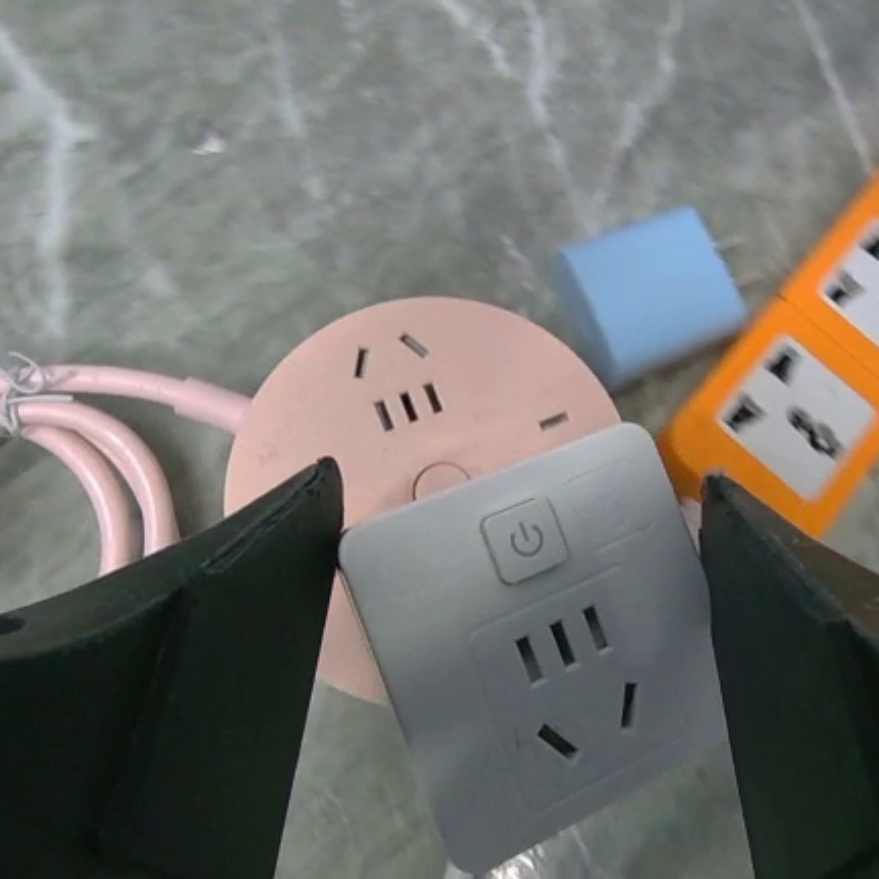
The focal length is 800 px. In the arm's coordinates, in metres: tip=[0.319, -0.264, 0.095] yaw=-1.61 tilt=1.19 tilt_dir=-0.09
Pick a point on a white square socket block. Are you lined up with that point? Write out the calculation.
White square socket block: at (542, 684)
Where the gripper would land, going straight down: (525, 490)
Error right in the picture: about 0.002 m
Error up in the picture: about -0.034 m
Picture right, in the arm's axes = (cos(yaw), sin(yaw)) = (cos(-1.61), sin(-1.61)) = (-0.039, -0.999)
Picture up, in the arm's axes = (-sin(yaw), cos(yaw)) = (0.999, -0.039)
Move = error right * picture right + error up * picture up = 0.002 * (-0.039, -0.999) + (-0.034) * (0.999, -0.039) = (-0.034, -0.001) m
Target = tip + move = (0.319, -0.264) + (-0.034, -0.001) = (0.285, -0.265) m
Distance to move = sqrt((-0.034)^2 + (-0.001)^2) = 0.034 m
Lined up (within 0.02 m)? 0.034 >= 0.02, so no
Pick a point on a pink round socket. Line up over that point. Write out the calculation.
Pink round socket: at (407, 401)
Where the gripper would land, going straight down: (525, 490)
Error right in the picture: about -0.025 m
Error up in the picture: about 0.029 m
Picture right, in the arm's axes = (cos(yaw), sin(yaw)) = (cos(-1.61), sin(-1.61)) = (-0.039, -0.999)
Picture up, in the arm's axes = (-sin(yaw), cos(yaw)) = (0.999, -0.039)
Move = error right * picture right + error up * picture up = -0.025 * (-0.039, -0.999) + 0.029 * (0.999, -0.039) = (0.030, 0.024) m
Target = tip + move = (0.319, -0.264) + (0.030, 0.024) = (0.349, -0.240) m
Distance to move = sqrt(0.030^2 + 0.024^2) = 0.038 m
Lined up to begin with (within 0.02 m)? 0.038 >= 0.02, so no
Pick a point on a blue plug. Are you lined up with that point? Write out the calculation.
Blue plug: at (652, 291)
Where the gripper would land, going straight down: (525, 490)
Error right in the picture: about 0.038 m
Error up in the picture: about 0.067 m
Picture right, in the arm's axes = (cos(yaw), sin(yaw)) = (cos(-1.61), sin(-1.61)) = (-0.039, -0.999)
Picture up, in the arm's axes = (-sin(yaw), cos(yaw)) = (0.999, -0.039)
Move = error right * picture right + error up * picture up = 0.038 * (-0.039, -0.999) + 0.067 * (0.999, -0.039) = (0.065, -0.041) m
Target = tip + move = (0.319, -0.264) + (0.065, -0.041) = (0.384, -0.305) m
Distance to move = sqrt(0.065^2 + (-0.041)^2) = 0.077 m
Lined up (within 0.02 m)? 0.077 >= 0.02, so no
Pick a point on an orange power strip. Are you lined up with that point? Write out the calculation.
Orange power strip: at (865, 338)
Where the gripper would land, going straight down: (525, 490)
Error right in the picture: about 0.099 m
Error up in the picture: about 0.056 m
Picture right, in the arm's axes = (cos(yaw), sin(yaw)) = (cos(-1.61), sin(-1.61)) = (-0.039, -0.999)
Picture up, in the arm's axes = (-sin(yaw), cos(yaw)) = (0.999, -0.039)
Move = error right * picture right + error up * picture up = 0.099 * (-0.039, -0.999) + 0.056 * (0.999, -0.039) = (0.052, -0.101) m
Target = tip + move = (0.319, -0.264) + (0.052, -0.101) = (0.371, -0.365) m
Distance to move = sqrt(0.052^2 + (-0.101)^2) = 0.114 m
Lined up (within 0.02 m)? 0.114 >= 0.02, so no
